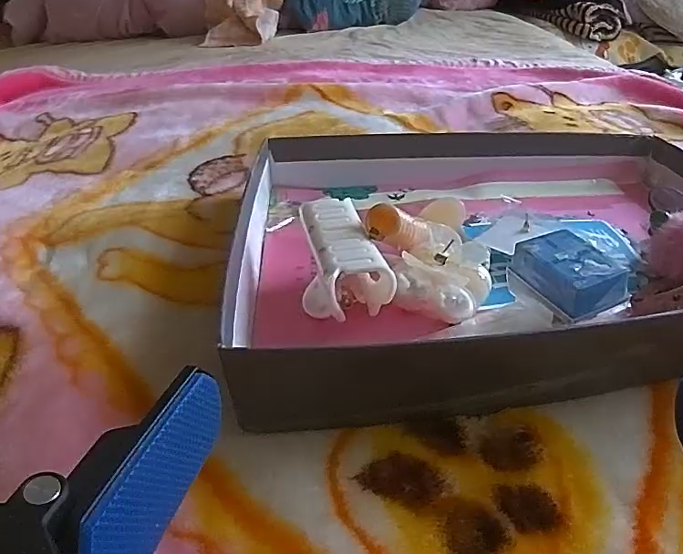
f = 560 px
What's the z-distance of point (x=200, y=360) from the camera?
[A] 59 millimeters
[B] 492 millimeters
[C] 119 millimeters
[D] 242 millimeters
[D]

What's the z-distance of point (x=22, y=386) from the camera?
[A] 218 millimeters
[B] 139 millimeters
[A]

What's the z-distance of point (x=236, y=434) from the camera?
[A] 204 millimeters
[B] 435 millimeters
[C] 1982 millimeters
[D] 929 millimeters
[A]

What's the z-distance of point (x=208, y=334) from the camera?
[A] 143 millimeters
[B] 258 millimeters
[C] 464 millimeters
[B]

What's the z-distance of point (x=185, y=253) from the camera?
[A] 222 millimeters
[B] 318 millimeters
[B]

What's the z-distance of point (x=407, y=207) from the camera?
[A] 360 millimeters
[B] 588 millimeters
[A]

